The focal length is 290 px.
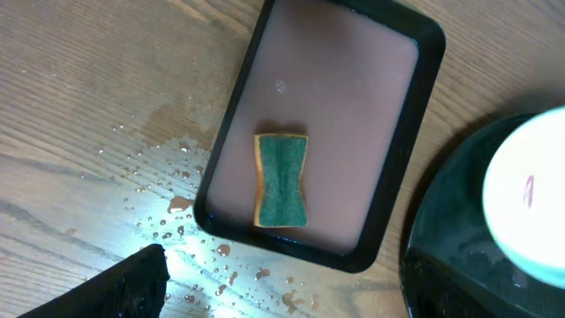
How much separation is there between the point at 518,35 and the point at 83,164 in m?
0.519

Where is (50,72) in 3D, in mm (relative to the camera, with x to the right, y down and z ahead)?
(-217, -80, 263)

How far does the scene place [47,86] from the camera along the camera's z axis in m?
0.263

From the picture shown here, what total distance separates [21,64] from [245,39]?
206mm

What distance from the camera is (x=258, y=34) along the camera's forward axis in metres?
0.291

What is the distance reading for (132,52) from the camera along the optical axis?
0.901 ft

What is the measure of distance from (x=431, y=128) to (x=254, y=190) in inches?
8.68

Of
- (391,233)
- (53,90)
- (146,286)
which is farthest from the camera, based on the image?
(391,233)

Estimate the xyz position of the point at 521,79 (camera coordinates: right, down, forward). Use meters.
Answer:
(0.301, -0.102, 0.361)

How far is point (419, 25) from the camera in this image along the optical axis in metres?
0.308

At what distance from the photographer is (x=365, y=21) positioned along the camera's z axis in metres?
0.314

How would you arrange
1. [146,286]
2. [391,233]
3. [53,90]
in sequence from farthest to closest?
1. [391,233]
2. [53,90]
3. [146,286]

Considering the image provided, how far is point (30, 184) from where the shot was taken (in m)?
0.264

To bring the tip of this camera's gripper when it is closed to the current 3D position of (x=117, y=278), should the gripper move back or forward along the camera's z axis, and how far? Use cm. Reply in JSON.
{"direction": "back", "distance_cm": 2.6}

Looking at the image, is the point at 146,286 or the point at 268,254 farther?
the point at 268,254

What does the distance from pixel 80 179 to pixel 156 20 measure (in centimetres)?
17.0

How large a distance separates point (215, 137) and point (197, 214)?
0.258 ft

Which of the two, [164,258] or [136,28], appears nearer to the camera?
[164,258]

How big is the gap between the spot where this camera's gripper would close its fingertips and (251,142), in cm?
21.1

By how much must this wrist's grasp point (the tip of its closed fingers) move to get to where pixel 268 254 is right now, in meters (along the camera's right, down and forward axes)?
(-0.017, 0.070, 0.215)

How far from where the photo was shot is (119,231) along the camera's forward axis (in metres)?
0.280

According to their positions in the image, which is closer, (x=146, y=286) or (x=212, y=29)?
(x=146, y=286)

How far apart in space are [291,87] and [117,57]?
0.171 metres

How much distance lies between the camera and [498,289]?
36.3 centimetres

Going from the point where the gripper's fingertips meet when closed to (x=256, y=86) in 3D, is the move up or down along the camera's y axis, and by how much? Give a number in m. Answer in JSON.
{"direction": "up", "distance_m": 0.109}

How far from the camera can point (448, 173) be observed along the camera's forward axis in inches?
13.35

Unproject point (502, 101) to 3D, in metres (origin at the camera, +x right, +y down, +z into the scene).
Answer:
(0.274, -0.073, 0.357)
